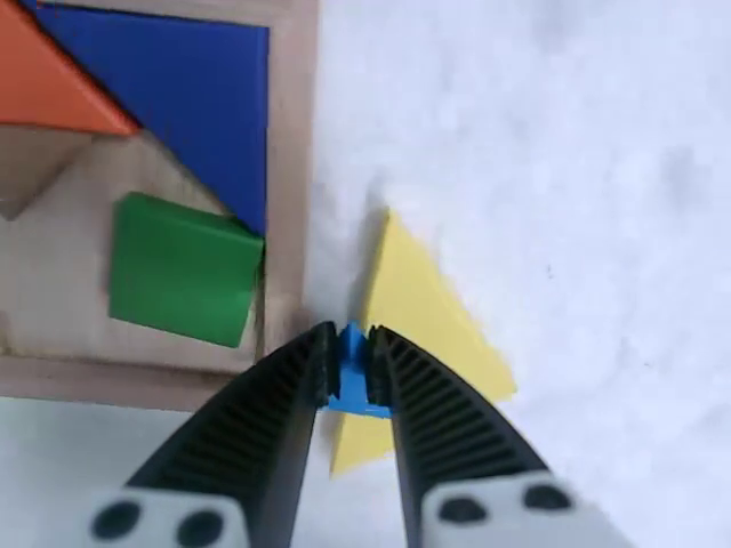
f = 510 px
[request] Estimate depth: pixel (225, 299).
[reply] about 13.2 cm
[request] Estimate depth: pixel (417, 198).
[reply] about 12.8 cm
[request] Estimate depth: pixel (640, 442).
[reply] about 16.6 cm
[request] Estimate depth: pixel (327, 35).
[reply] about 11.1 cm
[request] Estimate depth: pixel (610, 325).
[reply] about 14.4 cm
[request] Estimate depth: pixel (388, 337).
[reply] about 12.3 cm
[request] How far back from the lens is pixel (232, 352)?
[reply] about 15.1 cm
